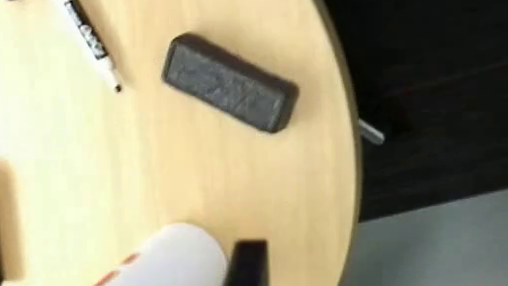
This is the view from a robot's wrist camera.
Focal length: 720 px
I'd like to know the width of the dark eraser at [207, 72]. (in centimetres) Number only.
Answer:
5.1
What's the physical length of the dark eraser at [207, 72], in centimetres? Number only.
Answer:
13.0
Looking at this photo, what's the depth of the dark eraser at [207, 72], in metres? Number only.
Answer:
0.679
